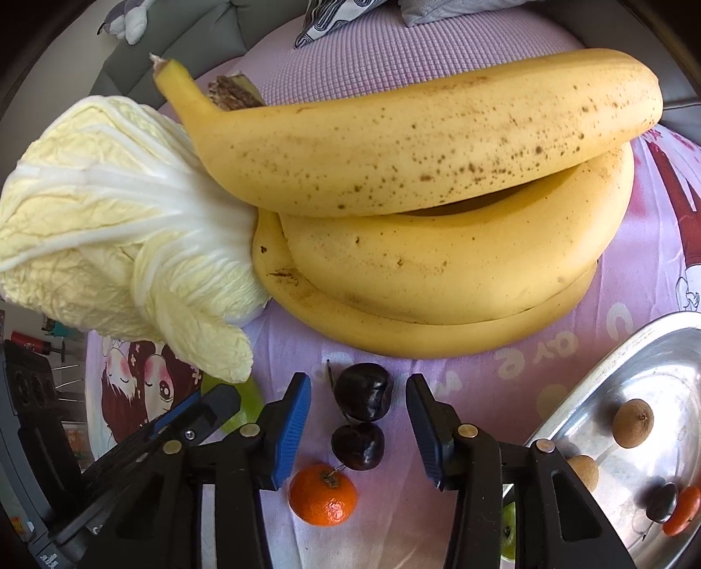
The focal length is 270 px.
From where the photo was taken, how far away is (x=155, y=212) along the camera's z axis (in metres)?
0.06

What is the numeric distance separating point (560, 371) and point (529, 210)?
0.09m

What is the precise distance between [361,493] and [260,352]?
11.0 centimetres

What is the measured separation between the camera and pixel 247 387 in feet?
0.47

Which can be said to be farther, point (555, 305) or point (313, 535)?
point (313, 535)

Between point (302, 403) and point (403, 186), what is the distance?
0.09 meters

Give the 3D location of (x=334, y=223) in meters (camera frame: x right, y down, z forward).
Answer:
(-0.007, -0.028, 0.086)

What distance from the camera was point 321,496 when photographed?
0.11 meters

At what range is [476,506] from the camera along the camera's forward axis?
0.158 feet

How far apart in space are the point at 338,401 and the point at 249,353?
61 millimetres

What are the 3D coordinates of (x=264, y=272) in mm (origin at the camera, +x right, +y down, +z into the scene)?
(-41, -16, 116)

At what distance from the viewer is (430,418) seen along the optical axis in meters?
0.09

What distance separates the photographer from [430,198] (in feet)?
0.21

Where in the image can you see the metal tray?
[634,366]

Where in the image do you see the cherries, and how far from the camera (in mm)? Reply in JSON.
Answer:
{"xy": [363, 392], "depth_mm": 122}

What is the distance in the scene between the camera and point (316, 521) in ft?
0.36

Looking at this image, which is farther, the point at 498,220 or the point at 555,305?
the point at 555,305

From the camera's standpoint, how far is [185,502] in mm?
49

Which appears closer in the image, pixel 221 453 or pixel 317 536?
pixel 221 453
